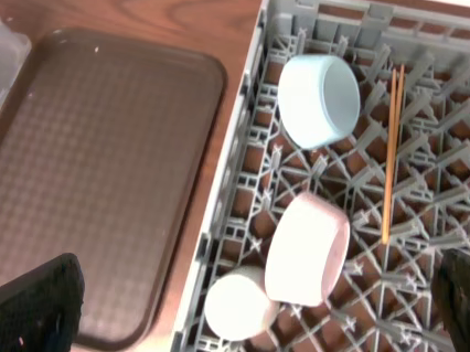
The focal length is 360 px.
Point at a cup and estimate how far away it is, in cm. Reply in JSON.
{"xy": [318, 86], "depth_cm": 39.1}
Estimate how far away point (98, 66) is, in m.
0.544
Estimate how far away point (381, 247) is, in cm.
44.4
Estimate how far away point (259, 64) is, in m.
0.480
